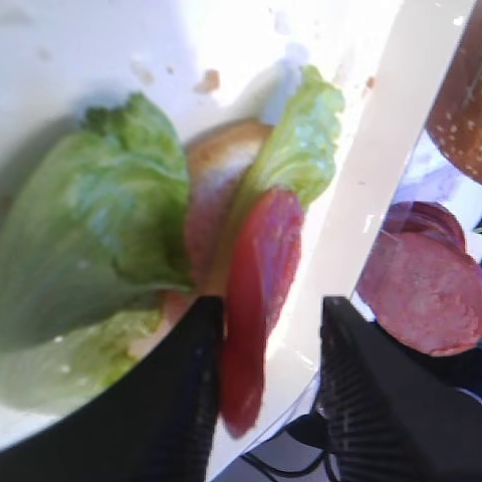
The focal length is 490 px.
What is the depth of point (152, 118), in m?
0.099
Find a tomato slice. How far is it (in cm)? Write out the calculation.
Location: (257, 302)
Endpoints: (222, 416), (283, 190)
Span in pixels = sqrt((283 - 222)^2 + (416 - 190)^2) = 234 px
Actual span: about 5.7 cm
Distance = focal length * actual span / span in pixels = 490 * 5.7 / 234 = 11.9 cm
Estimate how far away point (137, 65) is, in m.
0.107
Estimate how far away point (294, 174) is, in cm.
13.6
